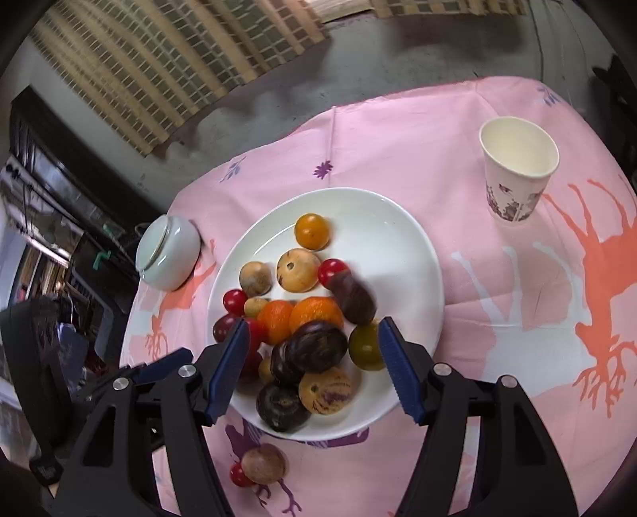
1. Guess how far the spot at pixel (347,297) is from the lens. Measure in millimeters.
roughly 182 millimeters
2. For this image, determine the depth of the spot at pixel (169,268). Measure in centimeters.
roughly 34.6 centimeters
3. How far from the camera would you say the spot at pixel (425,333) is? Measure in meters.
roughly 0.165 meters
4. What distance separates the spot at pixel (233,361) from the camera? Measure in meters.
roughly 0.092 meters
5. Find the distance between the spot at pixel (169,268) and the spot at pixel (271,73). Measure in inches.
roughly 28.3 inches
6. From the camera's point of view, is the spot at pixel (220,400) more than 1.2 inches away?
yes
